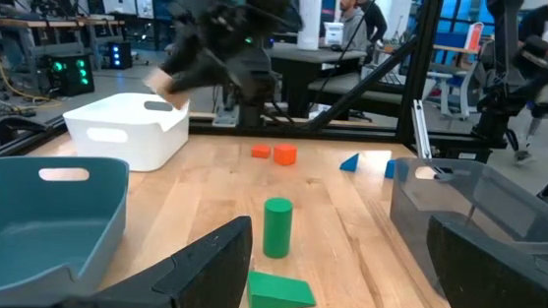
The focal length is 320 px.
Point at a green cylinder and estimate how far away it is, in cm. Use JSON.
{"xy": [277, 226], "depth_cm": 32.7}
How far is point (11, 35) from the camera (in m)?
3.368
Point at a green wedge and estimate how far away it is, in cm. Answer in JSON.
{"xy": [279, 293], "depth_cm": 27.9}
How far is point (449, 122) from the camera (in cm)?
314.9
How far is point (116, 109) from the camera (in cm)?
58.7
